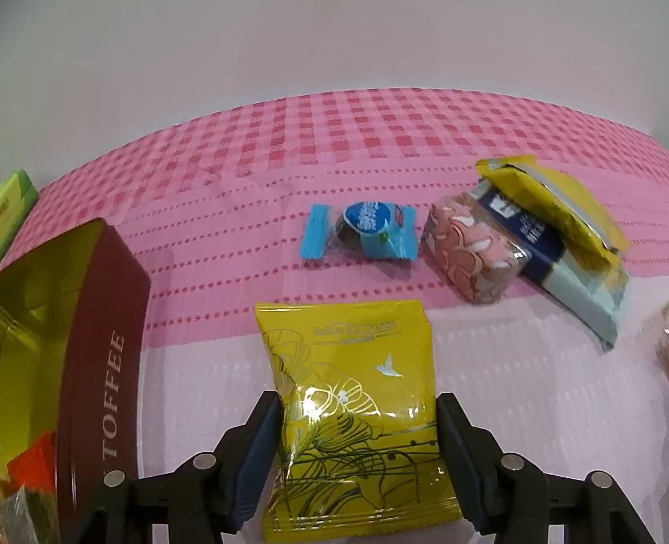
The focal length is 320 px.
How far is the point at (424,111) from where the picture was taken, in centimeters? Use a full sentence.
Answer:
The camera is separated from the point at (424,111) by 28.9 centimeters.
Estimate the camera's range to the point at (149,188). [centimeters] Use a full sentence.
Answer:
Measured from the camera, the point at (149,188) is 24.6 centimeters away.
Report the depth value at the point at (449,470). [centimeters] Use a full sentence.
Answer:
Relative to the camera, the point at (449,470) sits at a depth of 8.1 centimeters.
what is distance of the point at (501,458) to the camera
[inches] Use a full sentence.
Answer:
The point at (501,458) appears at a camera distance of 2.6 inches.
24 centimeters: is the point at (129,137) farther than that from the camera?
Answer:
Yes
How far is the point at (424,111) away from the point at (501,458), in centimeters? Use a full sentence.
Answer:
The distance of the point at (424,111) from the point at (501,458) is about 31.2 centimeters.
